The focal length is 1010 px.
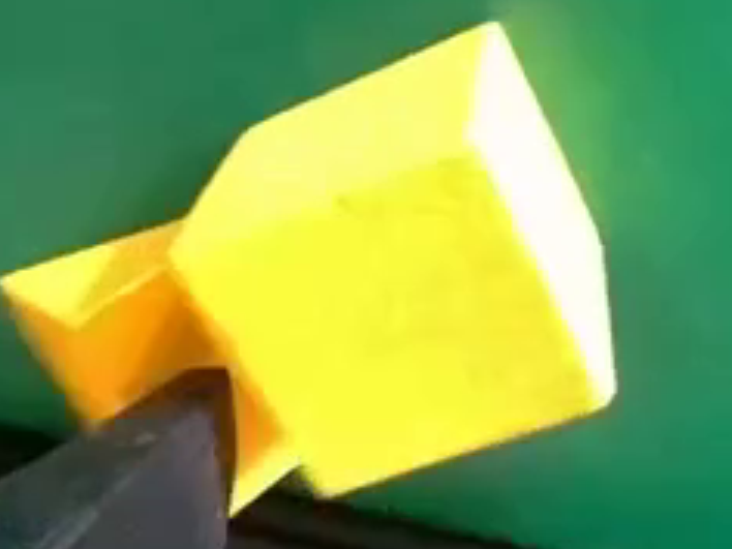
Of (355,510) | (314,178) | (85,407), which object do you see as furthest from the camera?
(355,510)

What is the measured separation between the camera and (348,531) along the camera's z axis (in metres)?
0.137

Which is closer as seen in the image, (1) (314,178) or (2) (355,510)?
(1) (314,178)

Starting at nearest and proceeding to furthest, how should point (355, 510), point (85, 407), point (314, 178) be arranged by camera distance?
1. point (314, 178)
2. point (85, 407)
3. point (355, 510)

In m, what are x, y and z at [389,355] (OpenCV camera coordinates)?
(0.002, 0.007, 0.086)

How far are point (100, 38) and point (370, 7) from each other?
30 mm

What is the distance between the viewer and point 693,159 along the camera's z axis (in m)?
0.107

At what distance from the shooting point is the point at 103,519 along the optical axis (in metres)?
0.076

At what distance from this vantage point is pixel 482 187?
0.078 meters

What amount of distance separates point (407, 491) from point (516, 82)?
0.200 ft

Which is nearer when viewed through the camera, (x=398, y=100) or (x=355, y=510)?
(x=398, y=100)

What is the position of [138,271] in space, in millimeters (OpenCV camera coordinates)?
(-23, 0, 105)

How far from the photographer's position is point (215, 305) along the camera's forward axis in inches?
3.37

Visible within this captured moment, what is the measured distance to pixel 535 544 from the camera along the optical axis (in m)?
0.138

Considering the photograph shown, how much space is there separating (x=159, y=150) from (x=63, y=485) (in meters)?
0.048

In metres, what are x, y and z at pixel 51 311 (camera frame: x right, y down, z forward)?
(-0.032, 0.004, 0.106)

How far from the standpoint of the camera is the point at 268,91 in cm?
11.1

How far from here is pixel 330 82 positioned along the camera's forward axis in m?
0.109

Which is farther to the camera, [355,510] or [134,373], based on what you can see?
[355,510]

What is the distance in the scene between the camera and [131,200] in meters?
0.121

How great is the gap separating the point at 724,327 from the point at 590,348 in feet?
0.123

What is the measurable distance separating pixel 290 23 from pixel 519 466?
6.3cm
